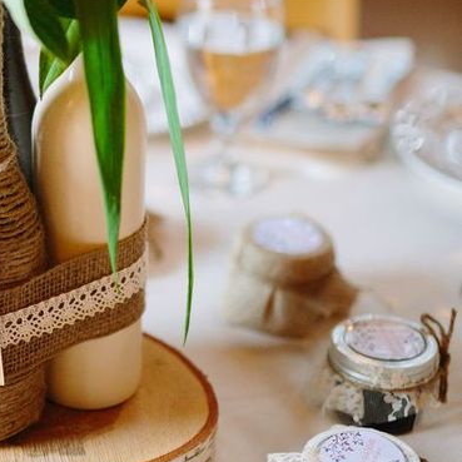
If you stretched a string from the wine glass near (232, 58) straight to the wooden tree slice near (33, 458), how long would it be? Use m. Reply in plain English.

The real-world distance between the wine glass near (232, 58) and the wooden tree slice near (33, 458) is approximately 0.41 meters.

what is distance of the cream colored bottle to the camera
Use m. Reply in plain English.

In this image, the depth of the cream colored bottle is roughly 1.24 meters.

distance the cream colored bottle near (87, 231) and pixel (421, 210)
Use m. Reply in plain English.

Between the cream colored bottle near (87, 231) and pixel (421, 210), the distance is 0.41 meters.

